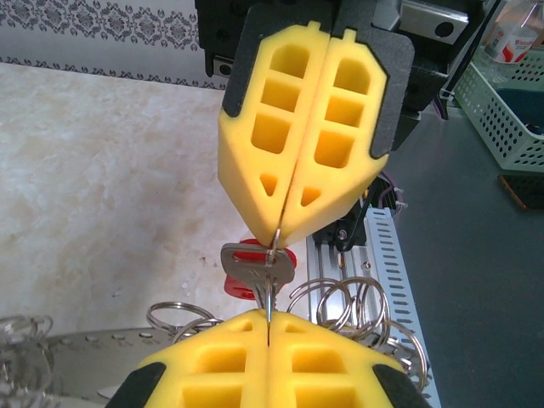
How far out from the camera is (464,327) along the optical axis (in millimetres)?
386

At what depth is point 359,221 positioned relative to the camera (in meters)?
0.453

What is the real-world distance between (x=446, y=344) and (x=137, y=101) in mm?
602

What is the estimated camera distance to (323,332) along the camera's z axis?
77 millimetres

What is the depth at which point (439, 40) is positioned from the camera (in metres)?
0.122

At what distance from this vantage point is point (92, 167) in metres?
0.486

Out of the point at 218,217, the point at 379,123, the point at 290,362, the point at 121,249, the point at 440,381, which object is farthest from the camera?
the point at 218,217

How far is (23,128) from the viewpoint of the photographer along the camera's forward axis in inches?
20.51

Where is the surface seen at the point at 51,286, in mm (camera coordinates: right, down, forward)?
(-237, 87, 364)

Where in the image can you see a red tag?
(234, 285)

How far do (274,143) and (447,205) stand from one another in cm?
49.7

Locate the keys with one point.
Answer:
(256, 266)

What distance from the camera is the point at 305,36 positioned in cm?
9.9

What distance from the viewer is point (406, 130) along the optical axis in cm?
15.0

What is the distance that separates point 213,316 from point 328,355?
0.309m

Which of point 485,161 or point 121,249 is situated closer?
point 121,249

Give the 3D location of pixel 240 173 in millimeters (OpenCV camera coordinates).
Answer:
(-7, -9, 94)

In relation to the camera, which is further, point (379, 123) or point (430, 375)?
point (430, 375)
